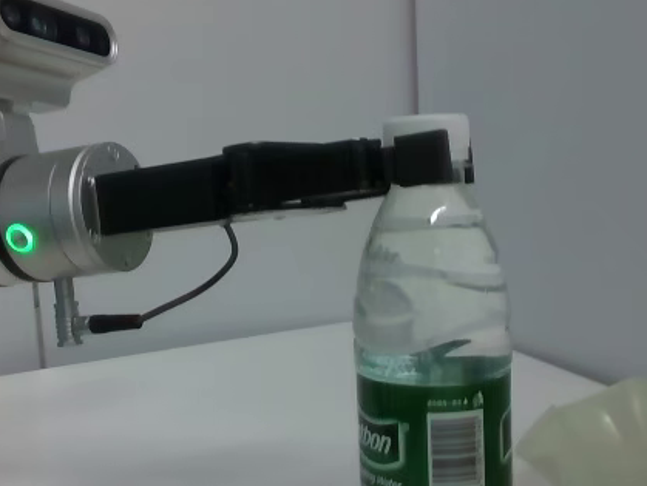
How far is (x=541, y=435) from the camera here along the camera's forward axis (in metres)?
0.448

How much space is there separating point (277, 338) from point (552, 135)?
0.297 metres

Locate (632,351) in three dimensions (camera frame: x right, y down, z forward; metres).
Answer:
(0.216, 0.076, 0.664)

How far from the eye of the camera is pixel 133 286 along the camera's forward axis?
2.663 feet

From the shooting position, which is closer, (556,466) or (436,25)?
(556,466)

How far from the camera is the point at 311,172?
0.348 meters

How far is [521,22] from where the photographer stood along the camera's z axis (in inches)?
28.80

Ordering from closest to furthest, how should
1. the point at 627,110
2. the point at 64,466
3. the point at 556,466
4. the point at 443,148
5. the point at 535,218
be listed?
the point at 443,148 < the point at 556,466 < the point at 64,466 < the point at 627,110 < the point at 535,218

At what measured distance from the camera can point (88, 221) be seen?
1.217 ft

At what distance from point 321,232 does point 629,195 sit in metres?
0.299

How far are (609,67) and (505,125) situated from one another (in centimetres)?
11.6

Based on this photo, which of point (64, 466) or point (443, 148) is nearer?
point (443, 148)

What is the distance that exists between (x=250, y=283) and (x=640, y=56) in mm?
385

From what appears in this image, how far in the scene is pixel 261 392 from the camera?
691 millimetres

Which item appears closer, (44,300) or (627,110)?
(627,110)

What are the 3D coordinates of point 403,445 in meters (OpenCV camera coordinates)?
(0.029, 0.074, 0.340)

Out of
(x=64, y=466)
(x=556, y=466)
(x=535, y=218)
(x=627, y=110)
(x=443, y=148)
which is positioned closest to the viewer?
(x=443, y=148)

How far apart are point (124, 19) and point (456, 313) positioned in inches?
20.71

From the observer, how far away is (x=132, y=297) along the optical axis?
2.667ft

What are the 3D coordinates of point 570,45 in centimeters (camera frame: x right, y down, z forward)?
(17.8, -14.2, 68.7)

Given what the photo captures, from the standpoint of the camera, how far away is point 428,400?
1.096 ft

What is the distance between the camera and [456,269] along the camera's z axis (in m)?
0.335

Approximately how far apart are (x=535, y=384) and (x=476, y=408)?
36.9 cm
